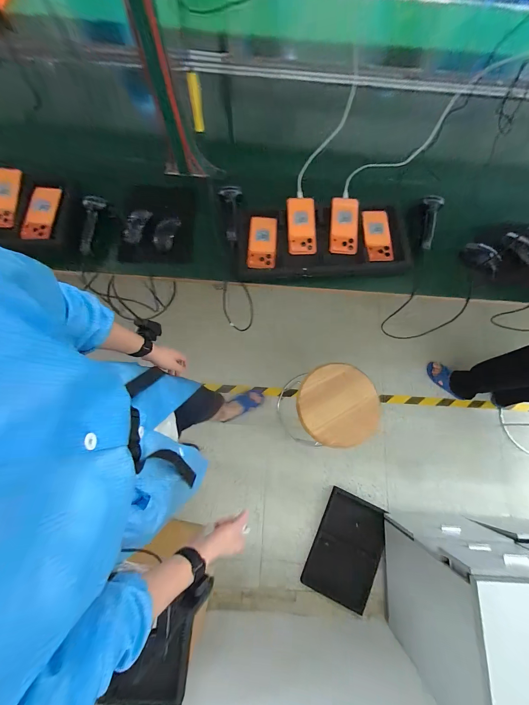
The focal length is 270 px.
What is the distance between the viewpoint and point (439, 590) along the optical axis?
1.004 meters

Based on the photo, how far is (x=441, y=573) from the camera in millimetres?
1027

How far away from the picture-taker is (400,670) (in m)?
0.897

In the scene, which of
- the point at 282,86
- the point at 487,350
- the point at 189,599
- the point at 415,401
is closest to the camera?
the point at 189,599

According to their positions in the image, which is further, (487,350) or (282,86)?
(487,350)

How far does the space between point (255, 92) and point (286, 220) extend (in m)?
0.740

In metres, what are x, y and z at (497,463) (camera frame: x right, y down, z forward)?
(1.203, 0.576, 1.394)

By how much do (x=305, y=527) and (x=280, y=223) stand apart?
1278mm

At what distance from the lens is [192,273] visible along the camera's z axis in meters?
0.771

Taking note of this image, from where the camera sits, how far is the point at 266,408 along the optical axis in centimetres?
137.1

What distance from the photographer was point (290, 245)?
766 millimetres

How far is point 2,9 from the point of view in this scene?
0.948 m

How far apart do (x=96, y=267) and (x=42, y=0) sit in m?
1.446

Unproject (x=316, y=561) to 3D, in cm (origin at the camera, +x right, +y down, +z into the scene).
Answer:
(23.2, 94.1, 121.6)

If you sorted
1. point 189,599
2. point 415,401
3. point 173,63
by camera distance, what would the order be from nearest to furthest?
1. point 189,599
2. point 173,63
3. point 415,401

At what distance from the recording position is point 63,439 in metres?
0.304

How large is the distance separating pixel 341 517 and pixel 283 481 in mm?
322

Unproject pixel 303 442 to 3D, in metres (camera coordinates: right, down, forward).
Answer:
(0.191, 0.436, 1.307)

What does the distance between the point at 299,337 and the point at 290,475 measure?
72.7cm

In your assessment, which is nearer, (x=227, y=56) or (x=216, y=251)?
(x=216, y=251)

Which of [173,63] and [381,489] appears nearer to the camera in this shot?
[173,63]

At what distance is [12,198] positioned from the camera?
715 millimetres

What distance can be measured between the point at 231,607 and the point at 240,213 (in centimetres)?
151.5
